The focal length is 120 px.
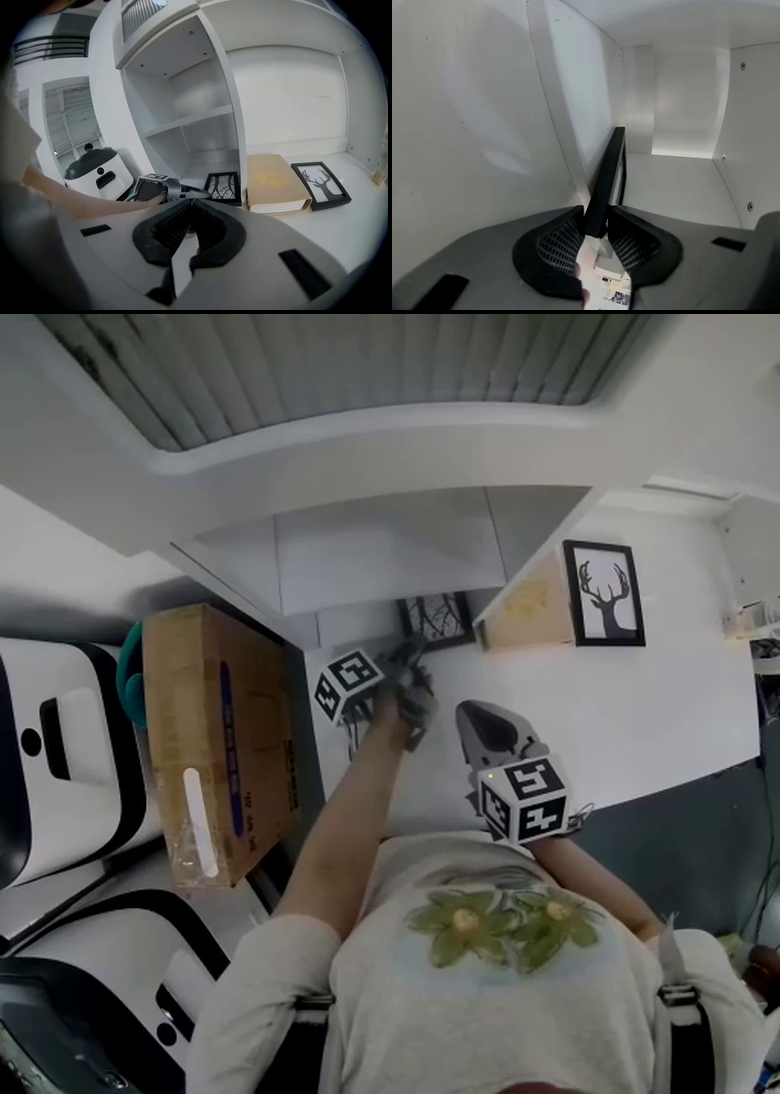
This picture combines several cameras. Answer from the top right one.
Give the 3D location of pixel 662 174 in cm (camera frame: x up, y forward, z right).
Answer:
(-4.4, 23.6, 16.5)

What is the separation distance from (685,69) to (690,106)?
0.084 meters

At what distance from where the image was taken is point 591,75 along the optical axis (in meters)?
0.099

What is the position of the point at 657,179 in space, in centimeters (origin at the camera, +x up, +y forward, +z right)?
(-5.2, 22.9, 14.8)

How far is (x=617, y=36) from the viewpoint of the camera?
0.129 metres

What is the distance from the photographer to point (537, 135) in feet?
0.241

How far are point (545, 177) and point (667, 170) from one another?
26.2 centimetres

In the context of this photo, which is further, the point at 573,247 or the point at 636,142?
the point at 636,142

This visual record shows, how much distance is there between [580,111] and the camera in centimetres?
9.1

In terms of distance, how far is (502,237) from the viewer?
0.053 meters

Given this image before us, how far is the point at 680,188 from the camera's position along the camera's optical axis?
193 mm

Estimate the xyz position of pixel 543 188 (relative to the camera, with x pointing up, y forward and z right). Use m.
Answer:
(-0.024, 0.083, -0.030)

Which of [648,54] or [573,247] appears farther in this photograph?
[648,54]

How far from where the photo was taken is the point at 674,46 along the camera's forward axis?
156 millimetres

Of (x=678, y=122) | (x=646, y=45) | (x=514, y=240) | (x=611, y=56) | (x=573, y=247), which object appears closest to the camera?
(x=514, y=240)

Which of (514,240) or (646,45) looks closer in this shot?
(514,240)

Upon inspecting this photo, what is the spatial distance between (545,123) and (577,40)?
0.071 m

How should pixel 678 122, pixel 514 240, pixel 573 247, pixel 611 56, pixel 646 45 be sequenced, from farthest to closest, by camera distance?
pixel 678 122 > pixel 646 45 > pixel 611 56 > pixel 573 247 > pixel 514 240

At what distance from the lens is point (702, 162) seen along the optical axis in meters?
0.227

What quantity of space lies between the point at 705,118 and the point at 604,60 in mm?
282

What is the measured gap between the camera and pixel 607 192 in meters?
0.111

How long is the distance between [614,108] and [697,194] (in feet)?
0.713

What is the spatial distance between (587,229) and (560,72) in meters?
0.120
